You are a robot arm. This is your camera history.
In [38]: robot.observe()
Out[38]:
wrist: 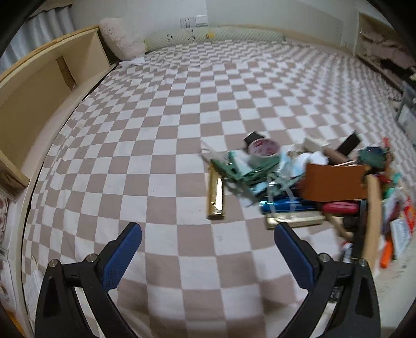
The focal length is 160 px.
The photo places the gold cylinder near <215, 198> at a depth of 0.19 m.
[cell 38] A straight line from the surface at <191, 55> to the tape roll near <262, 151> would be 0.63 m long.
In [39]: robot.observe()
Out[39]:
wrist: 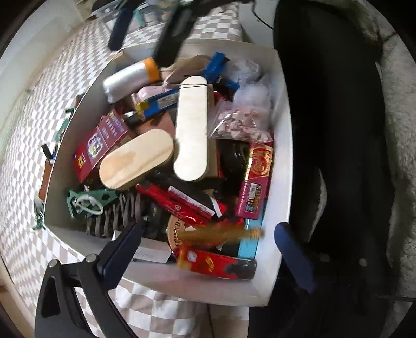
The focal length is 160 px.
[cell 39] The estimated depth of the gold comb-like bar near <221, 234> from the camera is 0.15 m.
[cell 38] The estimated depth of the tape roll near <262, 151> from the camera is 0.20 m.
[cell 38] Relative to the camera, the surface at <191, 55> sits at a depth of 0.55 m.
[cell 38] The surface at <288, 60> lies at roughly 0.46 m from the camera.
